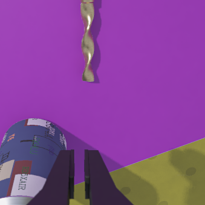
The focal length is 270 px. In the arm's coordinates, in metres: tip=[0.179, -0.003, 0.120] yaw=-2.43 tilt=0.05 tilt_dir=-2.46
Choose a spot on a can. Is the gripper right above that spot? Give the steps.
Can: pixel (17, 175)
Going straight down, the gripper lands at: (72, 87)
Offset right in the picture ≈ -0.042 m
Offset up in the picture ≈ -0.031 m
Picture right, in the arm's axes = (cos(yaw), sin(yaw)) = (cos(-2.43), sin(-2.43)) = (-0.757, -0.653)
Picture up, in the arm's axes = (-sin(yaw), cos(yaw)) = (0.653, -0.757)
Move = offset right × picture right + offset up × picture up = -0.042 × (-0.757, -0.653) + (-0.031) × (0.653, -0.757) = (0.012, 0.051) m
Goal = tip + move = (0.179, -0.003) + (0.012, 0.051) = (0.191, 0.048) m
Distance to move = √(0.012² + 0.051²) = 0.052 m
Lined up (within 0.02 m)? 0.052 ≥ 0.02, so no
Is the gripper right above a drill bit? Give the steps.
Drill bit: pixel (88, 35)
Going straight down, the gripper lands at: (72, 87)
Offset right in the picture ≈ 0.014 m
Offset up in the picture ≈ 0.049 m
Picture right, in the arm's axes = (cos(yaw), sin(yaw)) = (cos(-2.43), sin(-2.43)) = (-0.757, -0.653)
Picture up, in the arm's axes = (-sin(yaw), cos(yaw)) = (0.653, -0.757)
Move = offset right × picture right + offset up × picture up = 0.014 × (-0.757, -0.653) + 0.049 × (0.653, -0.757) = (0.021, -0.046) m
Goal = tip + move = (0.179, -0.003) + (0.021, -0.046) = (0.200, -0.049) m
Distance to move = √(0.021² + (-0.046)²) = 0.051 m
Lined up (within 0.02 m)? 0.051 ≥ 0.02, so no
